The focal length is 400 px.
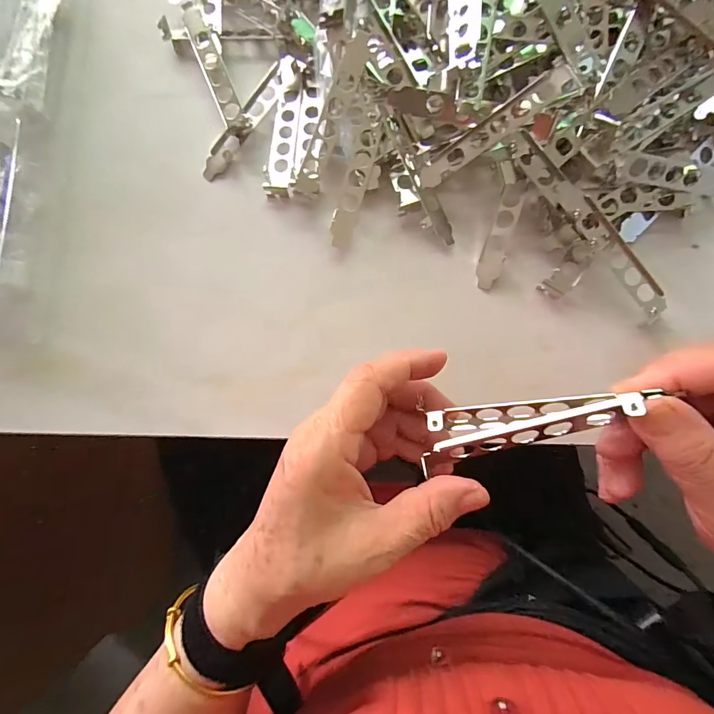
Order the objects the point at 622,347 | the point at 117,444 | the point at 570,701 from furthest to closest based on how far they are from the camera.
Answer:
the point at 117,444 > the point at 622,347 > the point at 570,701

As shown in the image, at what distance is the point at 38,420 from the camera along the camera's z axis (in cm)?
29.9

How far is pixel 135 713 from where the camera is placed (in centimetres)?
21.4

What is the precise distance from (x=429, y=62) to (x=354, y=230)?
0.463 feet

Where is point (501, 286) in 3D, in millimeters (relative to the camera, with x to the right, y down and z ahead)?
(111, -54, 305)

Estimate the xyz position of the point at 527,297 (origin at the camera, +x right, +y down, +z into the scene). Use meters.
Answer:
(0.131, -0.046, 0.305)

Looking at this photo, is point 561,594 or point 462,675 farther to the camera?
point 561,594

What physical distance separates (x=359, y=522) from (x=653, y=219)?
313 millimetres

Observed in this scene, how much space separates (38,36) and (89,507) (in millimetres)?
594

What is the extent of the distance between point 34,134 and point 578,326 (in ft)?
1.518

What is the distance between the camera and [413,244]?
31.1 centimetres

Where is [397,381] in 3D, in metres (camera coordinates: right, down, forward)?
(0.021, 0.013, 0.205)

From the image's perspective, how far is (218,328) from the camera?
0.300 metres

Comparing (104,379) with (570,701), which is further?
(104,379)

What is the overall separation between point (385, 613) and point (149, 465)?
55.7cm

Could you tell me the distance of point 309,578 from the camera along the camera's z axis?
18.1 cm

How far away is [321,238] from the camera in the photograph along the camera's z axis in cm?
31.1

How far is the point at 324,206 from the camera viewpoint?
1.036 ft

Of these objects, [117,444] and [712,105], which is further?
[117,444]

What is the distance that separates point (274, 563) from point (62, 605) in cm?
61.6

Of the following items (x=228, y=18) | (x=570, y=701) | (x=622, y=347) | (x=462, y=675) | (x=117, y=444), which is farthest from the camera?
(x=117, y=444)

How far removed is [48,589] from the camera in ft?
1.840

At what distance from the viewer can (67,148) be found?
1.092 feet
